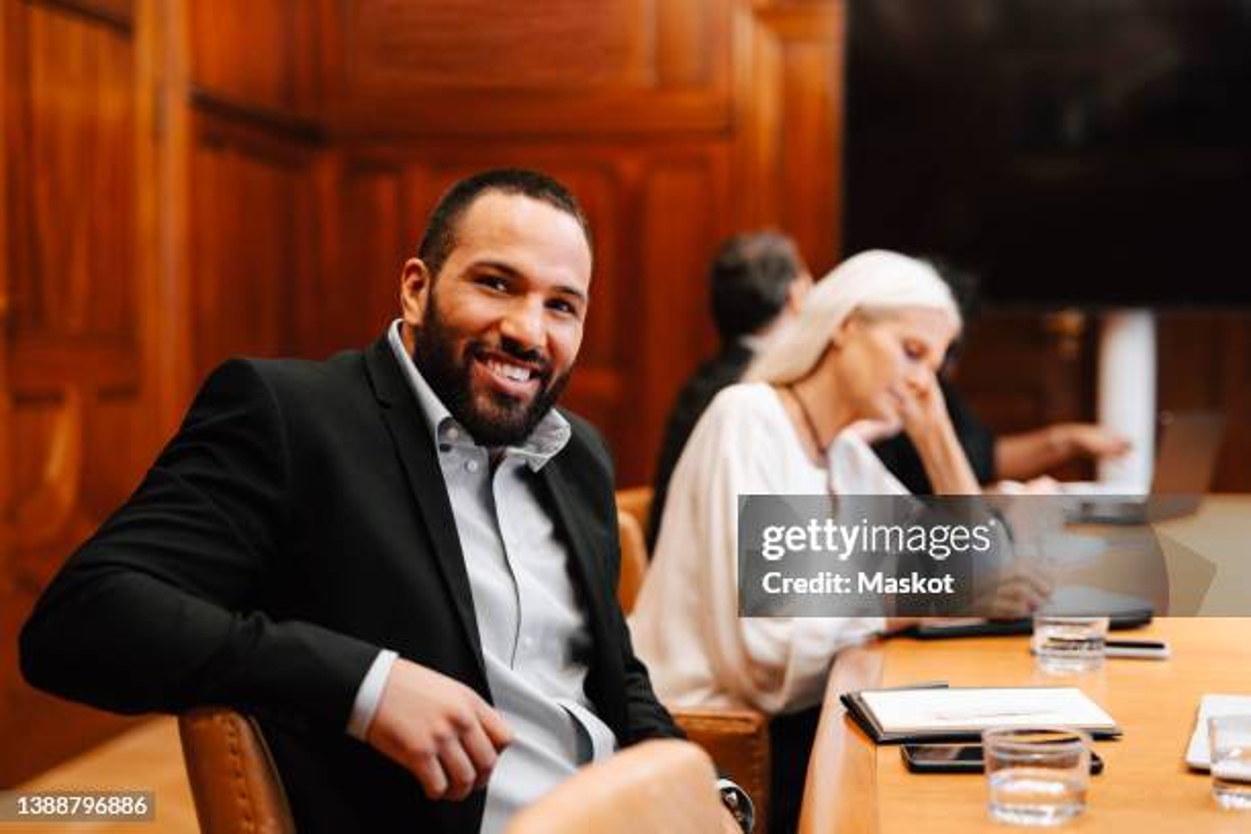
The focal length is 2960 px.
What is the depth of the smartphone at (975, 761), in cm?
245.2
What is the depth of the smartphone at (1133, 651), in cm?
296.5
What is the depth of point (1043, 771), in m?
2.310
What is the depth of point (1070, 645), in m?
2.919
